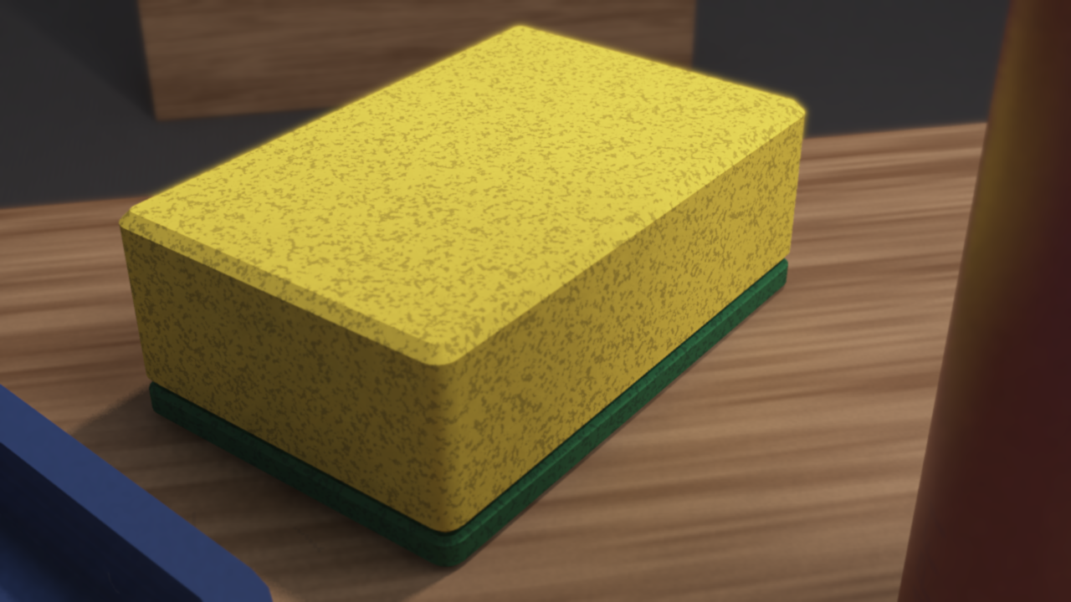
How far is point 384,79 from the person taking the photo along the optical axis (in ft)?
6.647

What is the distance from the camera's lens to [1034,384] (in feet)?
0.443

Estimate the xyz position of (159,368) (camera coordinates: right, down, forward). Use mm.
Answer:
(-63, 11, 233)

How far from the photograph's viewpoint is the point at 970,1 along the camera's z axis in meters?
2.423

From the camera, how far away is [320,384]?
0.206 metres

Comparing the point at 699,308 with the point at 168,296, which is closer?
the point at 168,296

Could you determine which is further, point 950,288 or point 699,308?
point 950,288

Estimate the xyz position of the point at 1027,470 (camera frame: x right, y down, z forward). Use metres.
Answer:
(0.049, 0.017, 0.139)

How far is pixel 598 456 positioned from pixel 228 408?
61 millimetres

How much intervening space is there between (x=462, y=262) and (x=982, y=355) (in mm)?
87

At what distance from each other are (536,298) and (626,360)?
3.4cm

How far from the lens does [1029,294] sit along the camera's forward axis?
13.3 cm

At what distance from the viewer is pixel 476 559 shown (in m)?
0.210

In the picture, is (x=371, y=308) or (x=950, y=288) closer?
(x=371, y=308)

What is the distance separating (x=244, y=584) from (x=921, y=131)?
224 millimetres

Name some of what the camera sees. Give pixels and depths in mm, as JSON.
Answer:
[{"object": "sponge", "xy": [463, 278], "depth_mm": 204}]

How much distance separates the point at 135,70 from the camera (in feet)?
7.078

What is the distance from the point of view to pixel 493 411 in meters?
0.202
